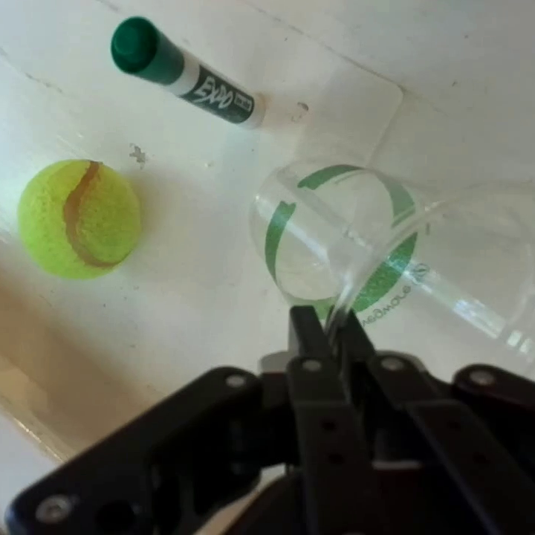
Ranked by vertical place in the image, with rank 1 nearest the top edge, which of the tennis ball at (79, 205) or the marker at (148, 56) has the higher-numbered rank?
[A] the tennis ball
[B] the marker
A
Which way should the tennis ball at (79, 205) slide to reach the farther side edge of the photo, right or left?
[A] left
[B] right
B
